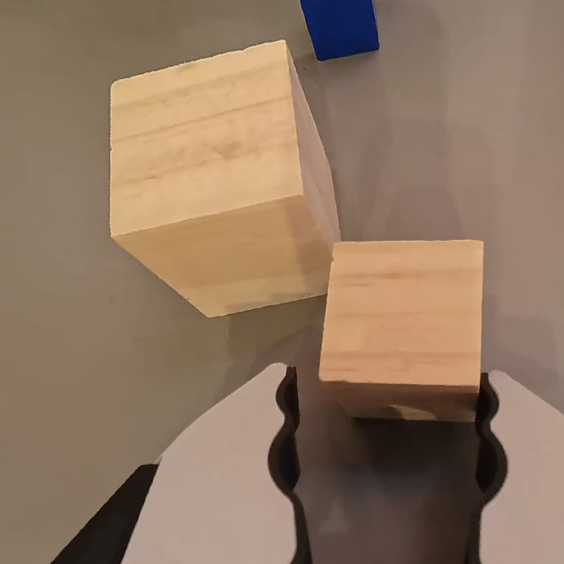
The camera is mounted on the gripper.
Which is farther out, the smaller wooden cube at [401, 323] or the surface at [307, 471]?
[1] the surface at [307, 471] [2] the smaller wooden cube at [401, 323]
[1] the surface at [307, 471]

How far off is the big wooden cube at [210, 172] from whoever took this picture?
[1] 14.1 cm [2] 22.5 cm [3] 8.9 cm
[1] 14.1 cm

Say whether the surface at [306, 199] is located less than 20 cm from the camera that shot this.
[1] Yes [2] No
[1] Yes

